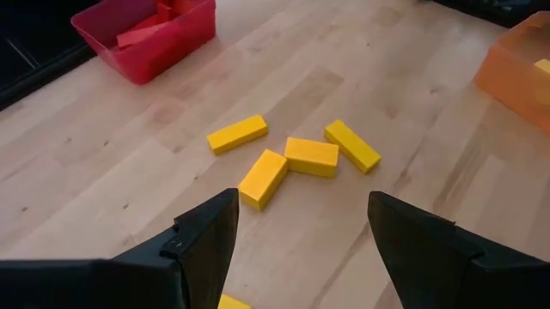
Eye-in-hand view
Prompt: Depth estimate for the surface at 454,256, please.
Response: approximately 0.061 m

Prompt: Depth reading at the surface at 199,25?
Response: approximately 0.436 m

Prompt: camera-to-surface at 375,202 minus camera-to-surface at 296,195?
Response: approximately -0.224 m

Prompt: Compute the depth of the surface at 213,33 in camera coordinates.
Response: approximately 0.469 m

